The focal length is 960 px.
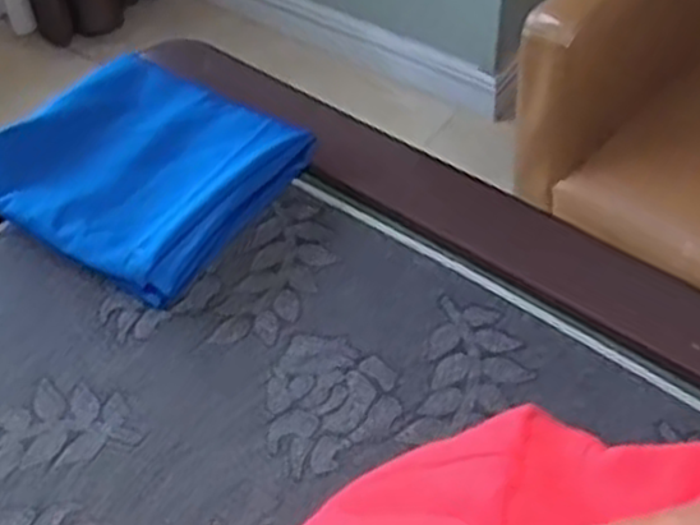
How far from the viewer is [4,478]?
23.65 inches

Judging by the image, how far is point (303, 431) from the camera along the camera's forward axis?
621 mm

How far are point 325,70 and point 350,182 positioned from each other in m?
1.33

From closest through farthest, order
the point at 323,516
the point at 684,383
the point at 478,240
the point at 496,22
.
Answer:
the point at 323,516, the point at 684,383, the point at 478,240, the point at 496,22

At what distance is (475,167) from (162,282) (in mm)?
1453

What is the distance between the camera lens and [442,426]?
62.2 cm

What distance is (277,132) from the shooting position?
742 millimetres

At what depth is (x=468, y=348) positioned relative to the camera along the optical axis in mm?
661

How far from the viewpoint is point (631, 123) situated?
139.2cm

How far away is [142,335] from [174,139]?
168mm

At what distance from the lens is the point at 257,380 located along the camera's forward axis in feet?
2.13

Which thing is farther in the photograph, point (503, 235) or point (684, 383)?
point (503, 235)

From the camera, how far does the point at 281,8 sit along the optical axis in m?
1.97

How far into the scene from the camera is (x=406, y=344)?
0.66 meters

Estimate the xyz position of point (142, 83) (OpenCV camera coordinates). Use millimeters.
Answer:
(-174, -150, 797)

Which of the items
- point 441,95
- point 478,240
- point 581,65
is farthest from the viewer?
point 441,95

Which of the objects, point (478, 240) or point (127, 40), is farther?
point (127, 40)

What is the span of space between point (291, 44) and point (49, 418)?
1.51 m

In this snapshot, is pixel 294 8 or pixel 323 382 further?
pixel 294 8

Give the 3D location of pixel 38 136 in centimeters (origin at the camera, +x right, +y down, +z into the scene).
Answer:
(-23.9, -9.7, 72.7)

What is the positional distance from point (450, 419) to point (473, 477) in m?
0.07

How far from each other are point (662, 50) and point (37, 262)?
0.92 meters

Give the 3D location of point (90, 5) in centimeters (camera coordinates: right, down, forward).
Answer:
(-52.7, -52.1, 192.0)
